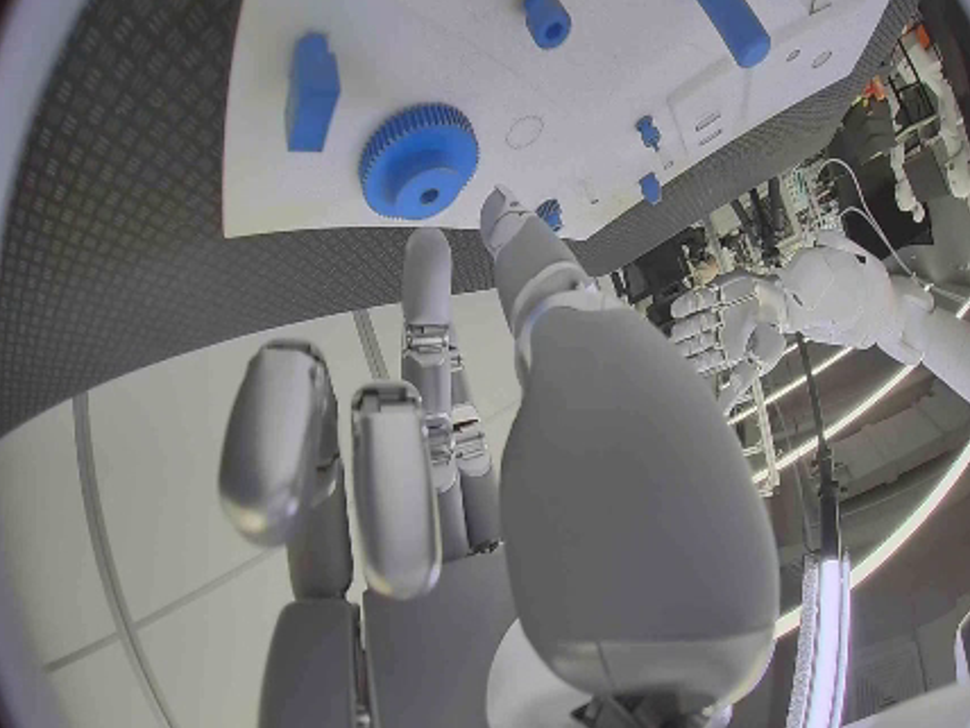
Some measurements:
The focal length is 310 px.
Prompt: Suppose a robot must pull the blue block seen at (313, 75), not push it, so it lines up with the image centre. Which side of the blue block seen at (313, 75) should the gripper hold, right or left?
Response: right

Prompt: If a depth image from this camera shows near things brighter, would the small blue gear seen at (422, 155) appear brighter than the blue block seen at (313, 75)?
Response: no

